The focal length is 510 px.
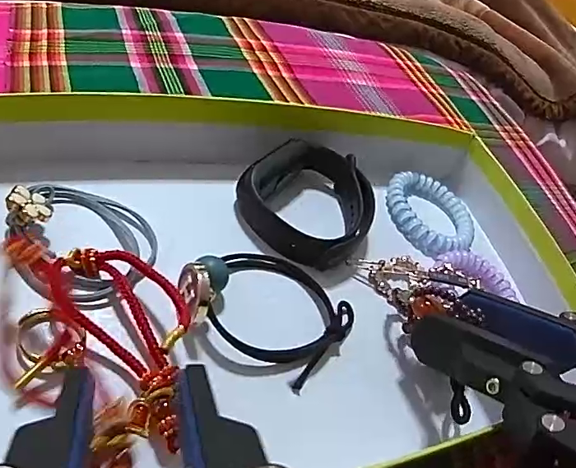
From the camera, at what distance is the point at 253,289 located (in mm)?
184

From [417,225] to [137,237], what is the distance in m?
0.131

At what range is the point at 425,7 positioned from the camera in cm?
56.9

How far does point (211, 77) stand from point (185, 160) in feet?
0.295

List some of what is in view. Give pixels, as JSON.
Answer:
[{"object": "grey flower tie", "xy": [28, 202]}, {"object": "red cord bracelet", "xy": [106, 278]}]

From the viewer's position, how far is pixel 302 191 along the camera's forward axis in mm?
234

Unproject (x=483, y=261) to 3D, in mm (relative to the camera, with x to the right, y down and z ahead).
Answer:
(99, 12, 240)

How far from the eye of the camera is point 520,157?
0.369 metres

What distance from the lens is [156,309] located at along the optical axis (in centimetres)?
16.2

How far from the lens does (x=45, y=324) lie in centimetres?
14.1

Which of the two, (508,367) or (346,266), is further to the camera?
(346,266)

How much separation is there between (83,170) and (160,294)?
0.213 feet

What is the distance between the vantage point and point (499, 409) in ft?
0.632

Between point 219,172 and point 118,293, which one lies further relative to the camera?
point 219,172

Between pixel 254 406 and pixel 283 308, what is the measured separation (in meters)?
0.041

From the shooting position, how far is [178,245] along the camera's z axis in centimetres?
18.4

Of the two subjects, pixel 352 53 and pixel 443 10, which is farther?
pixel 443 10

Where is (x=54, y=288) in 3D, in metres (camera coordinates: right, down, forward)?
(-0.072, 0.017, 0.146)
